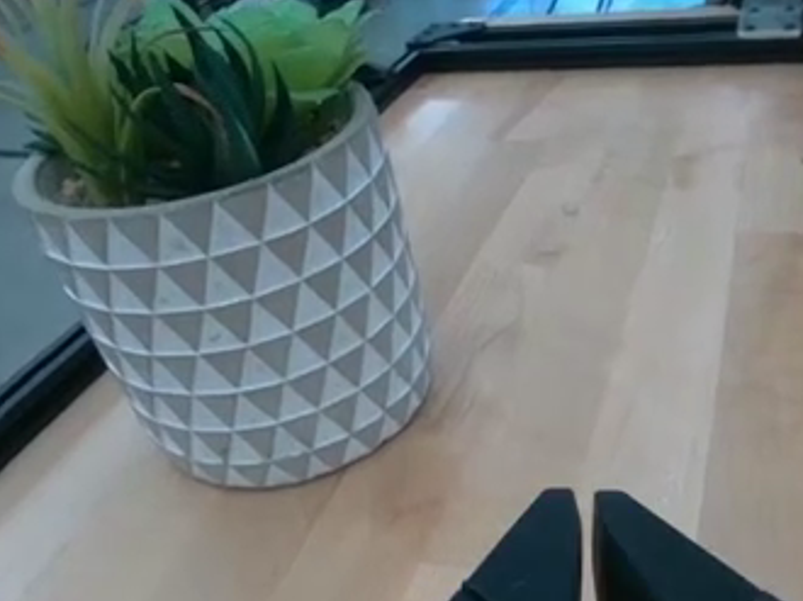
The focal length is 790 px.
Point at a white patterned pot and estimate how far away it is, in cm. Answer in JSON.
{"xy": [244, 288], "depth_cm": 26.9}
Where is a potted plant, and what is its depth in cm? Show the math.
Pixel: (205, 191)
Edges: (54, 262), (374, 107)
Size in pixels = √((374 − 54)² + (262 − 107)²) = 356 px
Actual size ≈ 12.4 cm
Distance = focal length × actual size / size in pixels = 790 × 12.4 / 356 = 27.5 cm
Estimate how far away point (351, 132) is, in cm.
27.7
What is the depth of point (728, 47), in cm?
65.7
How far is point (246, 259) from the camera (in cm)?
26.3
